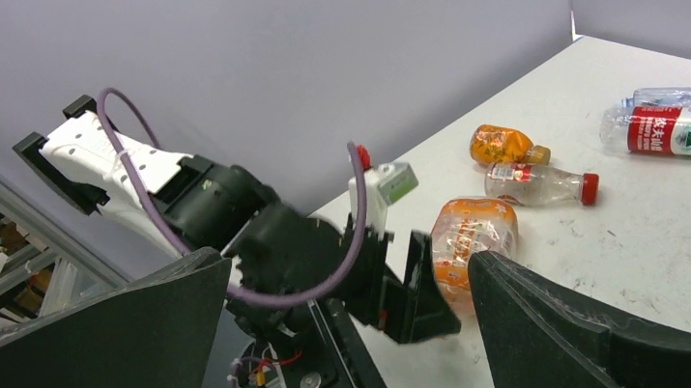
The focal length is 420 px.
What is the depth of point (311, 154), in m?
0.80
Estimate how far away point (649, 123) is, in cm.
55.5
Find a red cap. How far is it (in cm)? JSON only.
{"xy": [590, 178], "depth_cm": 55.9}
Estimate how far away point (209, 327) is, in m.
0.13
